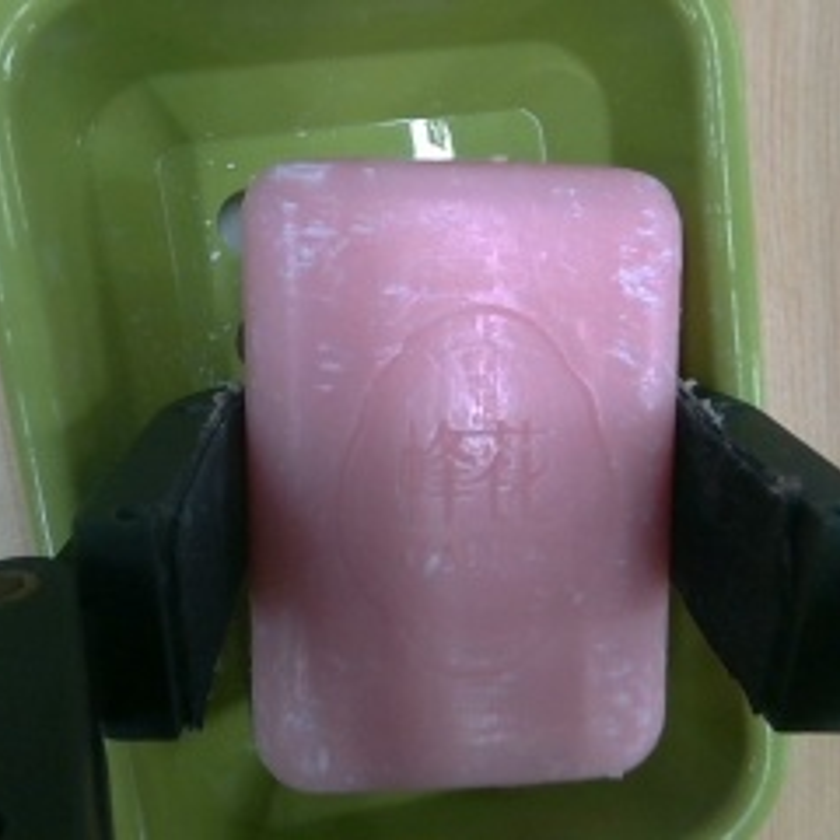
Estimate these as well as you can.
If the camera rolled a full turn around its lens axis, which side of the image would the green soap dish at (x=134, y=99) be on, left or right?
left
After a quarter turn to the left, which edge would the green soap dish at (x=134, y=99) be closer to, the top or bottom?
bottom
